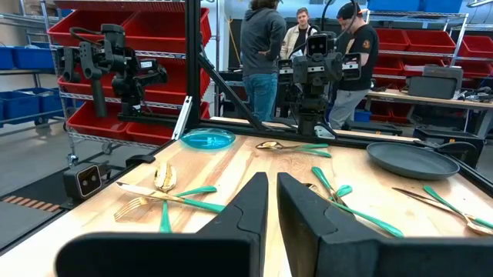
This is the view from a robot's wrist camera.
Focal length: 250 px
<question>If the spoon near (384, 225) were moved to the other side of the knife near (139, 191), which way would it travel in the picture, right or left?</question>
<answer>left</answer>
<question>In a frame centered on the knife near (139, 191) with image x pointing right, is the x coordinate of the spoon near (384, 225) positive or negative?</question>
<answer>positive</answer>
